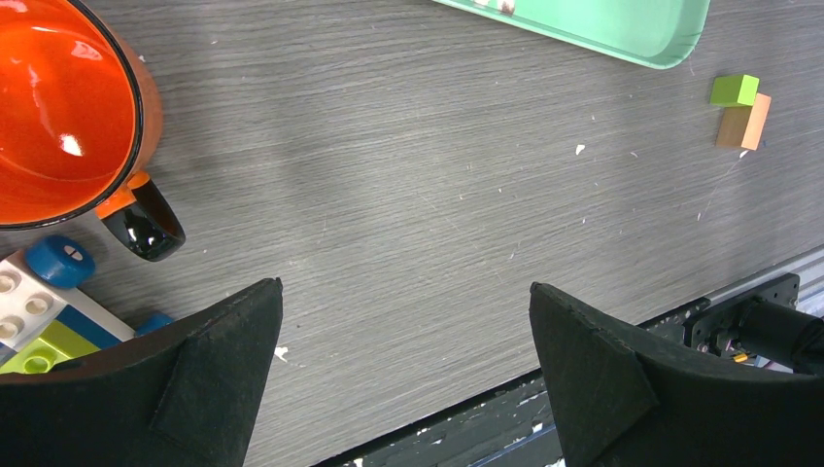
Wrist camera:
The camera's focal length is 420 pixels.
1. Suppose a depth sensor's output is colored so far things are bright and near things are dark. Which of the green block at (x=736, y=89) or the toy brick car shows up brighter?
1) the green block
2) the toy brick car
1
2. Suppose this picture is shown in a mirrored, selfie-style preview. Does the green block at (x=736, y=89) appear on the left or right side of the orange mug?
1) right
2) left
2
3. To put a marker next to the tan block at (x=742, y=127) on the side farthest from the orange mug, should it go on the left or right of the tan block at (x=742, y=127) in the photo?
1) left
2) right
2
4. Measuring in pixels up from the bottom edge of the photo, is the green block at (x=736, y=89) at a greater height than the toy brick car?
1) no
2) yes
2
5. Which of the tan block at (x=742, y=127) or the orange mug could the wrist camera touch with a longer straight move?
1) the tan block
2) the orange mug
1
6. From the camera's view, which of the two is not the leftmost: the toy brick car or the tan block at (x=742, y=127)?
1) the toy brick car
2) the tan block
2
